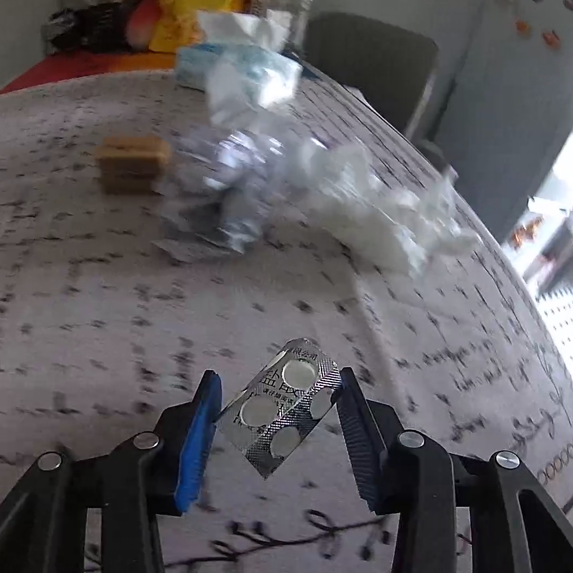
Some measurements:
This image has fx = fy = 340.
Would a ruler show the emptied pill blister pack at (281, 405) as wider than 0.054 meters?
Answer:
no
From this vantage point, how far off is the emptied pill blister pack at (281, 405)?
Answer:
97 millimeters
